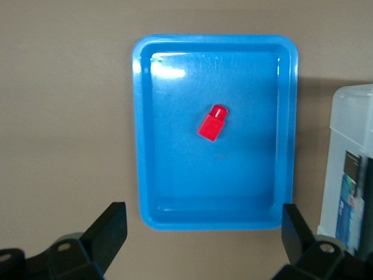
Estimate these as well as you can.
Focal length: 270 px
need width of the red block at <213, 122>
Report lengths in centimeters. 3.2 cm
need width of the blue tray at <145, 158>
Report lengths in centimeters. 27.0 cm
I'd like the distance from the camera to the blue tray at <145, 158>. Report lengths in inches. 17.7 in
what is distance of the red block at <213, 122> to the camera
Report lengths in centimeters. 43.5 cm
